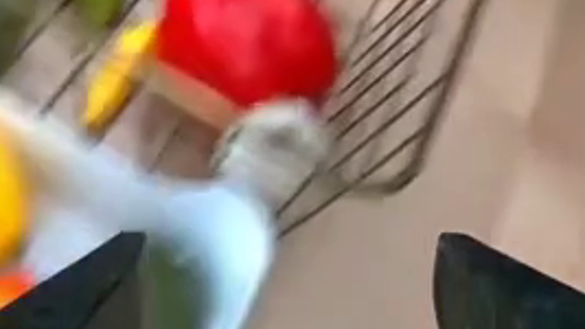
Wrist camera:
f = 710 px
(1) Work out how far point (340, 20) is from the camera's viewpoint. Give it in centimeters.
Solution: 41.1
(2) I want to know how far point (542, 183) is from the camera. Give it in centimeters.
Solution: 40.4
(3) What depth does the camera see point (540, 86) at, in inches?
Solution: 17.4
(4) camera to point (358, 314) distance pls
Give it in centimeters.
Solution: 32.8
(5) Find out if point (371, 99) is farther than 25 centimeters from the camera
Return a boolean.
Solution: true
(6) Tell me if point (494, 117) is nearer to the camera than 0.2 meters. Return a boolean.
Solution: false
